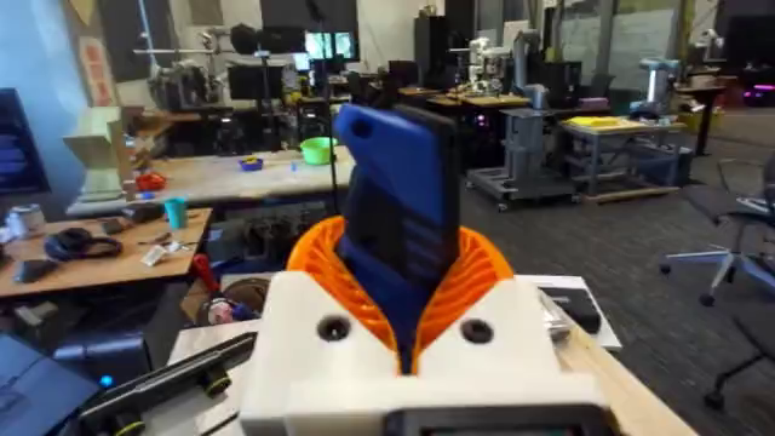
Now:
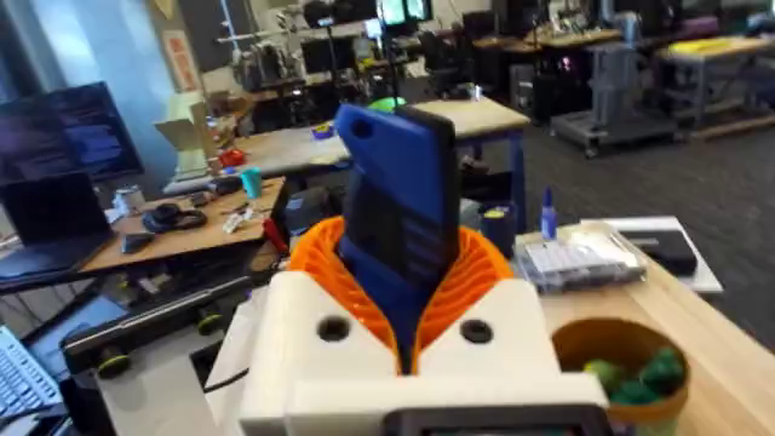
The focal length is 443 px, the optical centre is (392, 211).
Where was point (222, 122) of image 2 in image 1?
[140, 142]
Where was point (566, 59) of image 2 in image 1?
[482, 118]
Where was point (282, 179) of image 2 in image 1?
[209, 211]
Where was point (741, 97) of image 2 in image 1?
[624, 169]
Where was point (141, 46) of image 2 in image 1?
[52, 51]
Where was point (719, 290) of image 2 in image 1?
[619, 346]
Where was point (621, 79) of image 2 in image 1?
[530, 142]
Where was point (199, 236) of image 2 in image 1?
[113, 268]
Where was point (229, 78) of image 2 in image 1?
[144, 93]
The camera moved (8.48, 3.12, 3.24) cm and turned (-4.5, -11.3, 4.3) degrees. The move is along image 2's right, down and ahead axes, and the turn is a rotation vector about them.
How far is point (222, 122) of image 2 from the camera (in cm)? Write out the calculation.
Same point in image 1: (140, 142)
Lens distortion: small
Corrected for the turn = (140, 142) rotated by (4.5, 11.3, -4.3) degrees = (238, 128)
Shift in x = 238 − 222 = 16 px
Pixels from centre = 238 − 392 = -154 px
Depth = (focal length × move right − pixels from centre × move ahead) / shift = (443 × 8.48 − (-154) × 3.24) / 16 = (3756.64 − (-498.96)) / 16 = 4255.6 / 16 = 266.0 cm
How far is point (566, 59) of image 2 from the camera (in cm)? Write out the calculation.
Same point in image 1: (482, 118)
Lens distortion: small
Corrected for the turn = (482, 118) rotated by (4.5, 11.3, -4.3) degrees = (572, 63)
Shift in x = 572 − 566 = 6 px, too small to triangulate
Depth ≈ 478.5 cm
